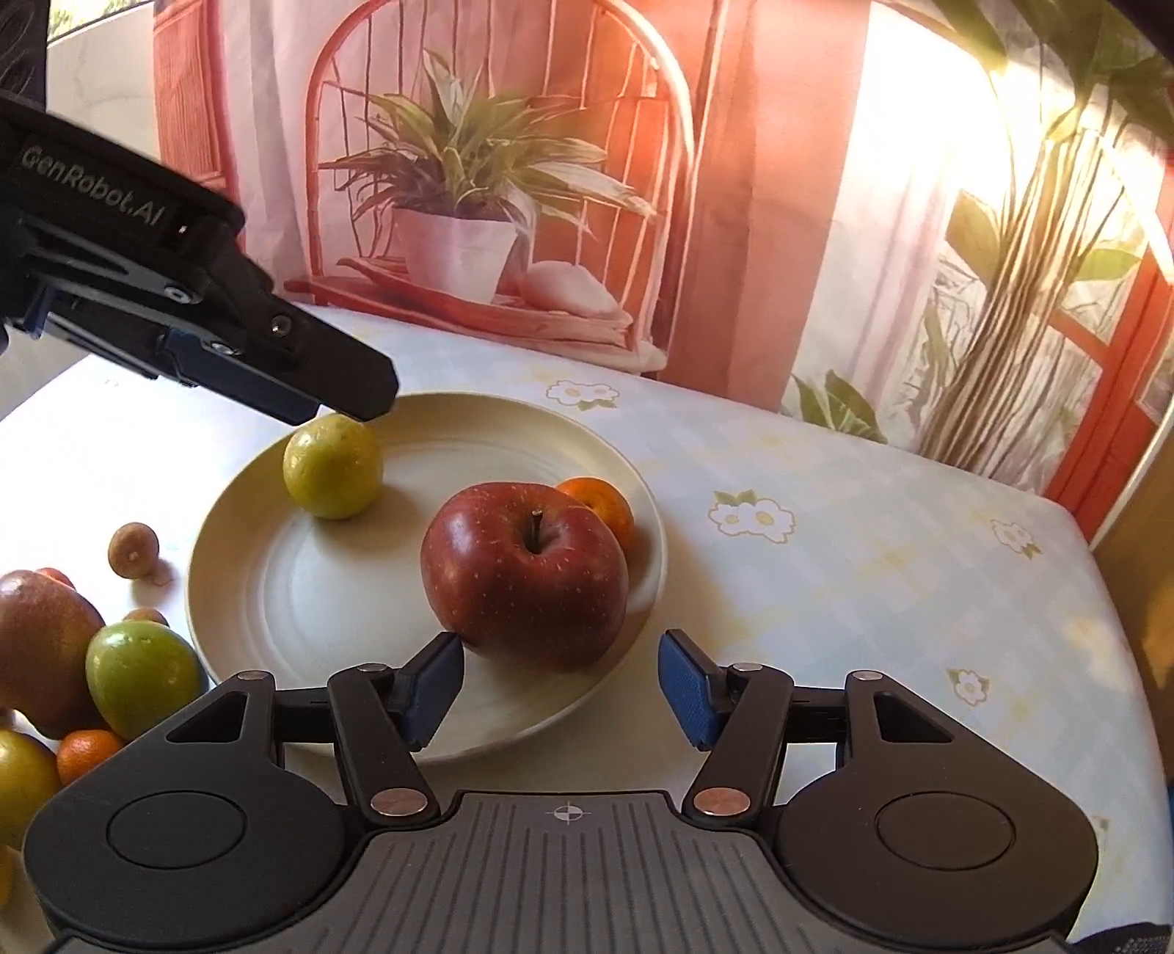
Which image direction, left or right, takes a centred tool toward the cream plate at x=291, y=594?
left

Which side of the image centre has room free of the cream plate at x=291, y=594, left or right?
right

